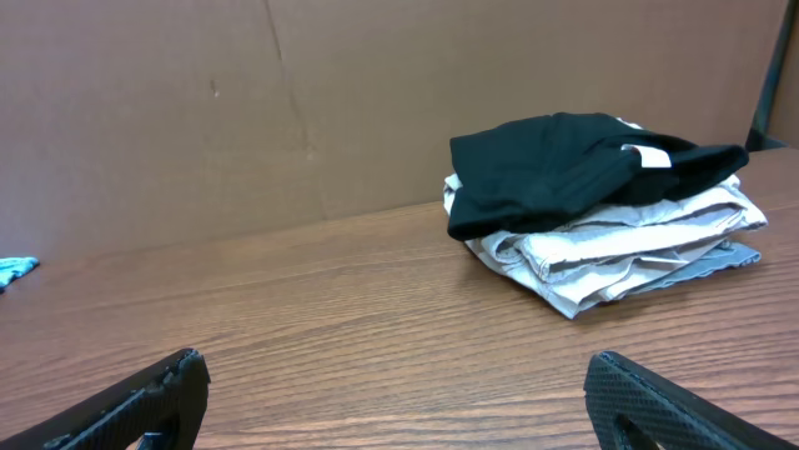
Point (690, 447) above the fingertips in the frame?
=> No.
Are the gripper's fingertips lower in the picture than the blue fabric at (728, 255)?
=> Yes.
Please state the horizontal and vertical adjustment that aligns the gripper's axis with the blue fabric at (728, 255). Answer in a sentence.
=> Go 296 mm right and 104 mm down.
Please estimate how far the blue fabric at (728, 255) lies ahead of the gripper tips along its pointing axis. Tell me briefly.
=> Close to 246 mm.
